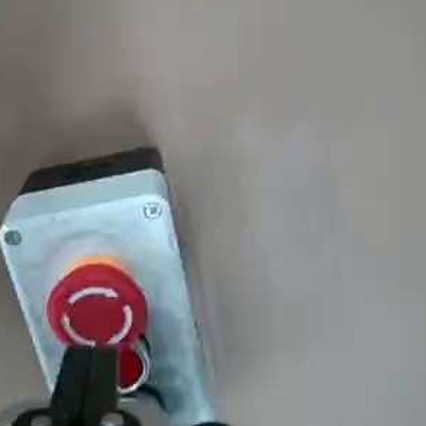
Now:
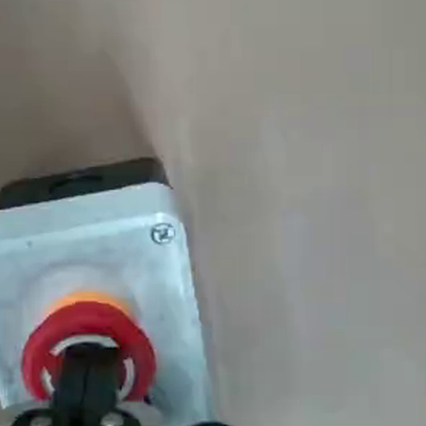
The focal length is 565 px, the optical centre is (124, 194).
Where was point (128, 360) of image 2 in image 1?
[126, 307]
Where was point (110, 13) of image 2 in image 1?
[114, 30]
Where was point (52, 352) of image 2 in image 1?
[70, 301]
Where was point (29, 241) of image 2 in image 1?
[52, 217]
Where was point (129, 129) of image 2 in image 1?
[132, 124]
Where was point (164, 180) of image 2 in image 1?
[159, 166]
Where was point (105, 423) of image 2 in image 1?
on the gripper
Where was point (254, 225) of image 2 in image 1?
[238, 200]
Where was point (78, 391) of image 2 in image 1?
on the gripper
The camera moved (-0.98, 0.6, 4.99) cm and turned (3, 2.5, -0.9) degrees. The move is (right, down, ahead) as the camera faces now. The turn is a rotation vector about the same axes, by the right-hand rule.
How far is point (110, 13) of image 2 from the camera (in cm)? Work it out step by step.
Same point in image 1: (114, 30)
Lens distortion: small
With the camera's turn undone = (114, 30) rotated by (-3, -2.5, 0.9) degrees = (92, 61)
Shift in y = 61 − 13 = 48 px
Pixels from centre = 61 − 194 = -133 px
Depth = (focal length × move down − pixels from centre × move ahead) ÷ shift = (565 × 0.6 − (-133) × 4.99) ÷ 48 = (339 − (-663.67)) ÷ 48 = 1002.67 ÷ 48 = 20.9 cm
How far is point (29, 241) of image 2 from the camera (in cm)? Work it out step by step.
Same point in image 1: (52, 217)
Lens distortion: small
With the camera's turn undone = (52, 217) rotated by (-3, -2.5, 0.9) degrees = (26, 246)
Shift in y = 246 − 241 = 5 px, too small to triangulate
Depth ≈ 16.6 cm
